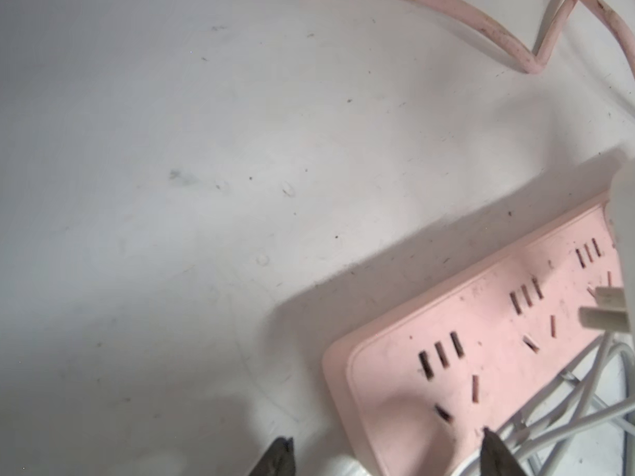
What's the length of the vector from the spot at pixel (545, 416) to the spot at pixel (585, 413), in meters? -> 0.023 m
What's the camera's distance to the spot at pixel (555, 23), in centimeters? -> 17.9 cm
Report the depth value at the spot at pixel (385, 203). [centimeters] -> 13.0 cm
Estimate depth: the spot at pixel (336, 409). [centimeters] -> 11.4 cm
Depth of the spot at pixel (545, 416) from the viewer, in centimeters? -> 13.7 cm
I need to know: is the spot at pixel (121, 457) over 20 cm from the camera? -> No
